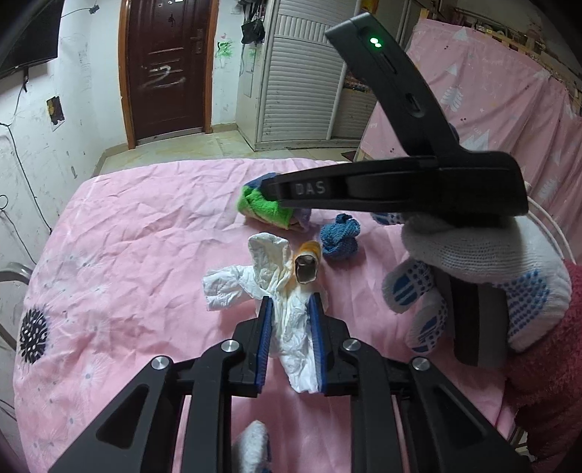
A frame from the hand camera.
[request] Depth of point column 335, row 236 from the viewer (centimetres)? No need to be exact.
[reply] The camera is 17 cm from point column 335, row 236.
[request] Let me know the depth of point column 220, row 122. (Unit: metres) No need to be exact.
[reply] Around 2.16 m.
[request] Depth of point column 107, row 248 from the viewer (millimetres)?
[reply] Estimated at 150 mm.
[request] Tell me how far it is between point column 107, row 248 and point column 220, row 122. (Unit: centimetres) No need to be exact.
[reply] roughly 243 cm
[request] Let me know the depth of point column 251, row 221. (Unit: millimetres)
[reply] Roughly 202 mm from the viewpoint.
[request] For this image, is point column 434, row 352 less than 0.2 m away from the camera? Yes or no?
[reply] yes
